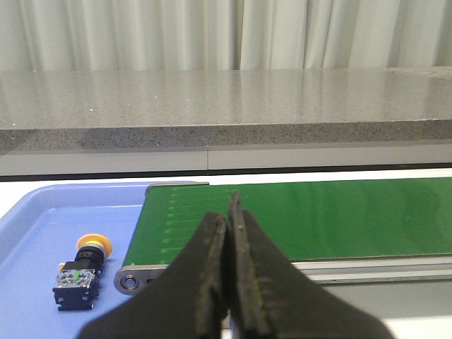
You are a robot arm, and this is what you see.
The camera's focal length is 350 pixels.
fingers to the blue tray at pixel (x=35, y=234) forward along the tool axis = 29 cm.
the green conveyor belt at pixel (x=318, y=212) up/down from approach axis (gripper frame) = Down by 11 cm.
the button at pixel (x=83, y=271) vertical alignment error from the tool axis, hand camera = Down by 15 cm.
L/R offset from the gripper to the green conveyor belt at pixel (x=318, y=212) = Right by 10 cm.
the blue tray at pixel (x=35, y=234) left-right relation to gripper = Left.
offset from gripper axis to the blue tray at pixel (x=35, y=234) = Left by 24 cm, down by 18 cm.
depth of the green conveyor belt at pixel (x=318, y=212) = 37 cm.
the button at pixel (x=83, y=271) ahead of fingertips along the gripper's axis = 18 cm.
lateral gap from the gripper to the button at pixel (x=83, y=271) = Left by 14 cm.
